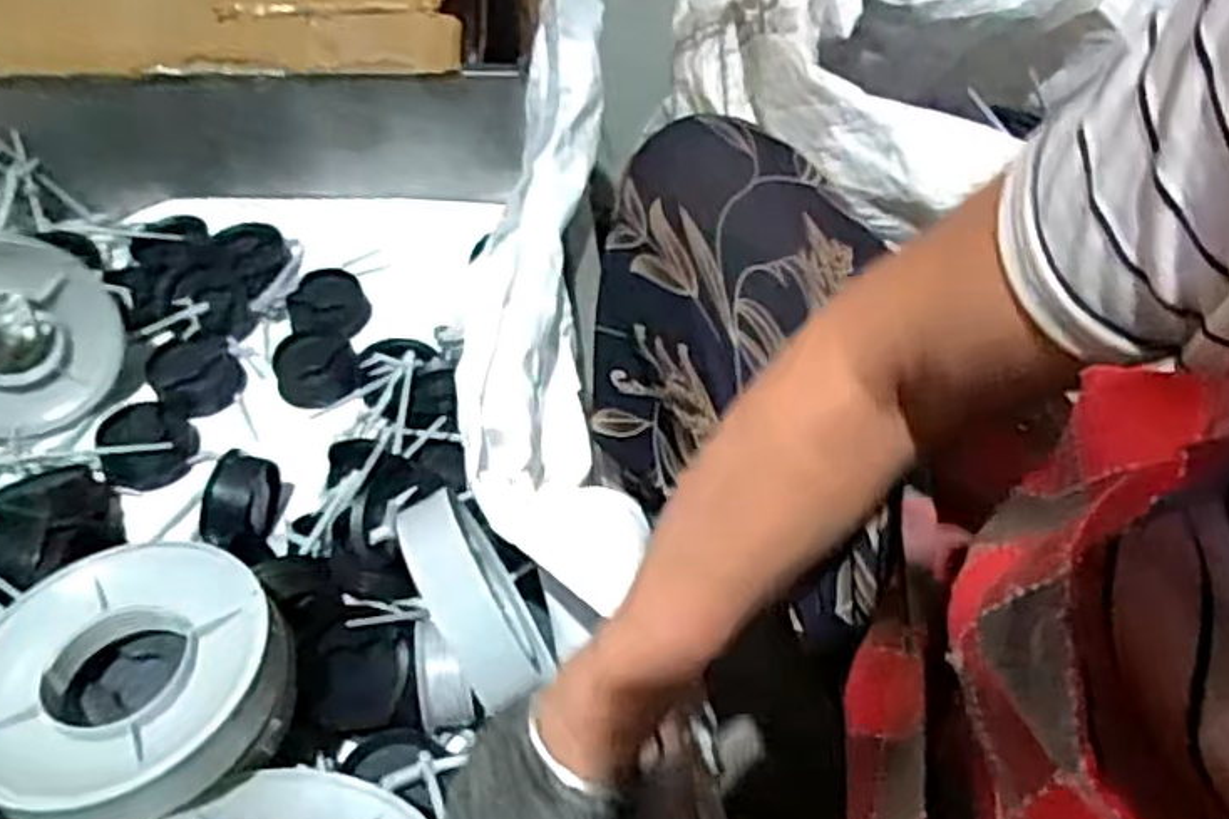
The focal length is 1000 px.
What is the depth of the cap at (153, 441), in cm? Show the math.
Edge pixels: (95, 445), (200, 445)
True span ≈ 8.5 cm
Span in the image = 200 − 95 = 105 px
Distance = focal length × true span ÷ span in the image = 1000 × 8.5 ÷ 105 = 81.0 cm
